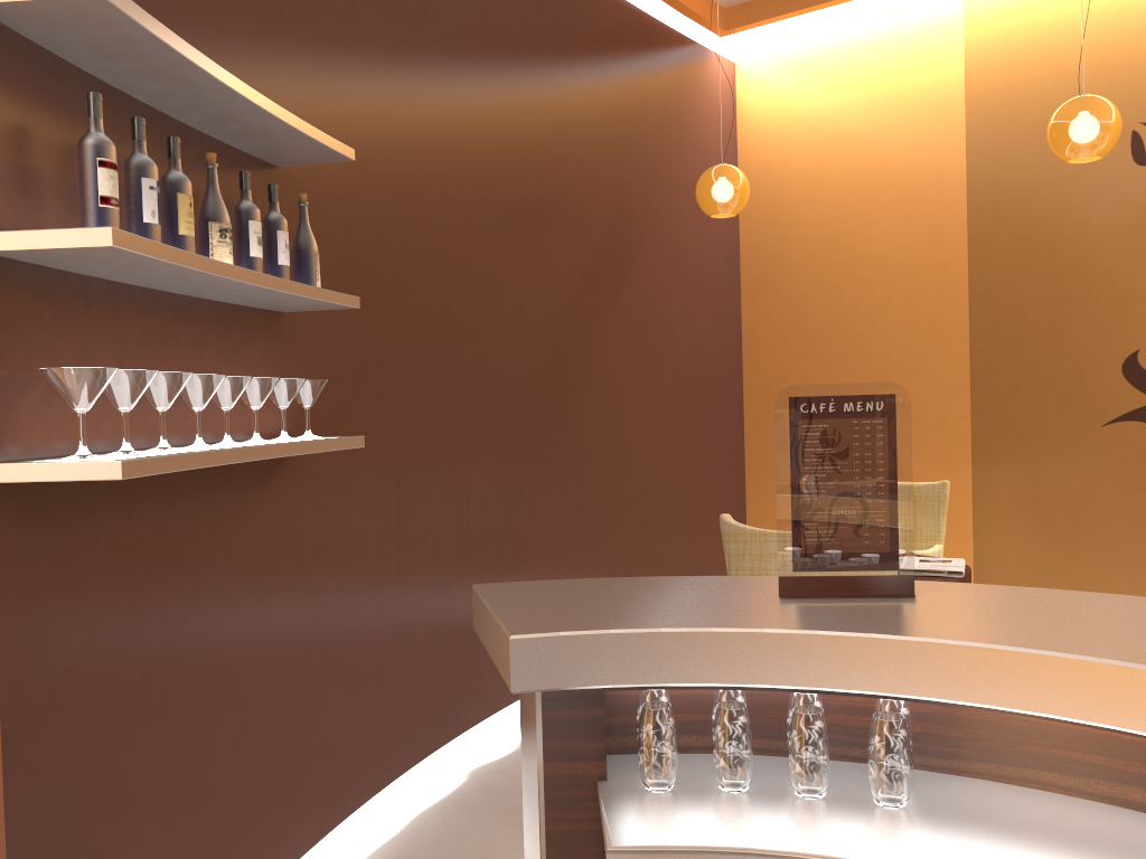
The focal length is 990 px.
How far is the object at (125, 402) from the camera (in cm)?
205.5
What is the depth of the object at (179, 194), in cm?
227.9
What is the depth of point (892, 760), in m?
1.579
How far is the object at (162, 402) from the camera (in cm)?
221.0
